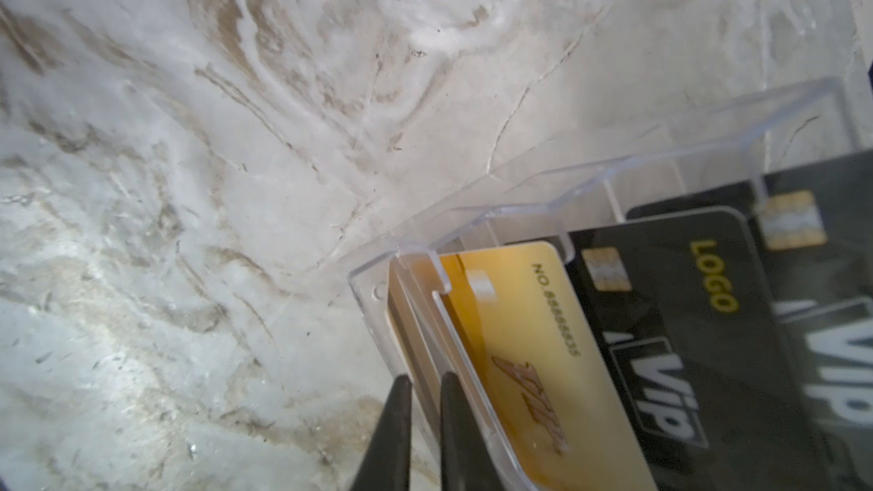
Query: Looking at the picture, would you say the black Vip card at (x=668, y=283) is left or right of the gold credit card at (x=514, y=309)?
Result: right
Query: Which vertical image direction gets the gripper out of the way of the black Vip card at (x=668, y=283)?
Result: down
